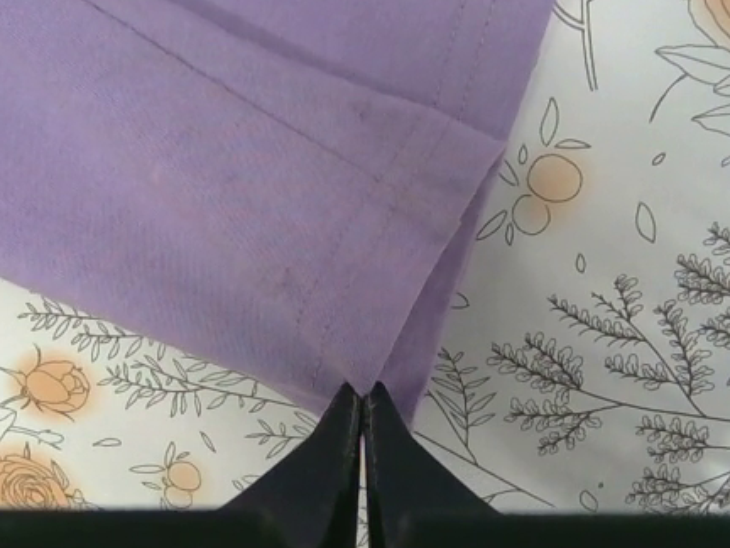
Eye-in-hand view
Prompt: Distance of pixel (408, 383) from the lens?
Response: 17.1 centimeters.

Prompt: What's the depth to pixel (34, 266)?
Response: 17.6 centimeters.

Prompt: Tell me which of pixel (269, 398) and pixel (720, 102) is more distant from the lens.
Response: Pixel (269, 398).

